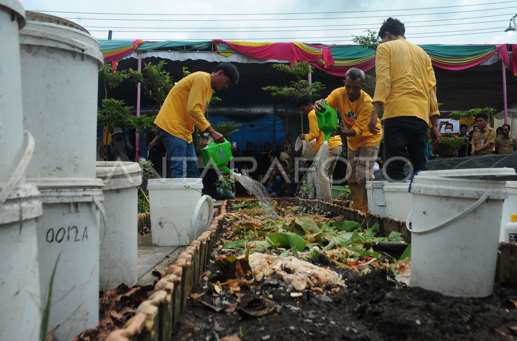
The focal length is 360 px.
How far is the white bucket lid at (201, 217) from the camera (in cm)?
305.3
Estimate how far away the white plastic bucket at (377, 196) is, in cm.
398.0
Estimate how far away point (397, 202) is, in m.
3.414
